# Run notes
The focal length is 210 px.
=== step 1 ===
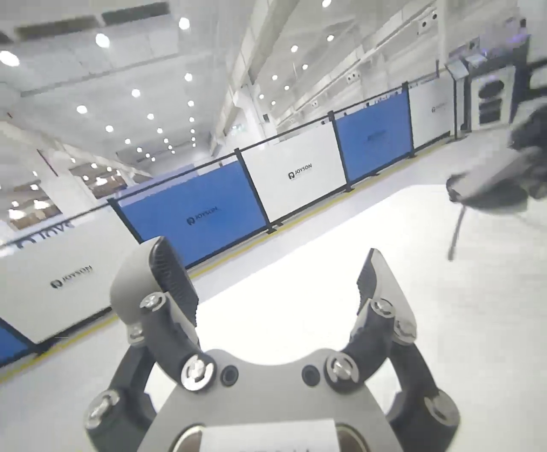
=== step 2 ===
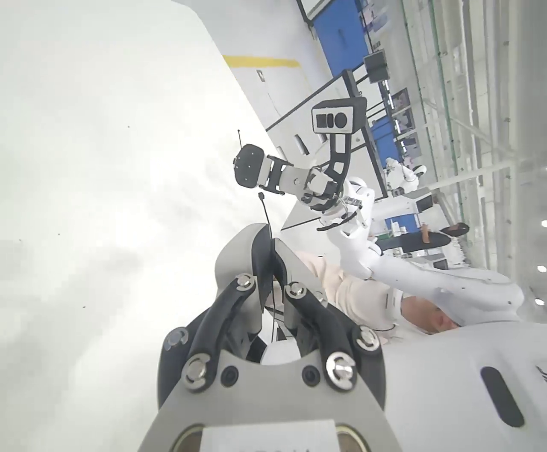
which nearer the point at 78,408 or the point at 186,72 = the point at 78,408
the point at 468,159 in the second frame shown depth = 11.7 feet
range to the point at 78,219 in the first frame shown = 6.7 feet
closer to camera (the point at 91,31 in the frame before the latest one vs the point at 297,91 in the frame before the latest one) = the point at 91,31 in the frame before the latest one
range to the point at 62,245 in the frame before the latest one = 6.1 feet
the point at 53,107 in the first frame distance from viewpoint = 13.4 feet
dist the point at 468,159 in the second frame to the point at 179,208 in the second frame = 17.5 feet
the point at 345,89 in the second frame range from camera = 3.0 feet
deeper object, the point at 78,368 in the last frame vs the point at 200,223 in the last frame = the point at 200,223 in the last frame
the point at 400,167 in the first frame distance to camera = 8.3 feet
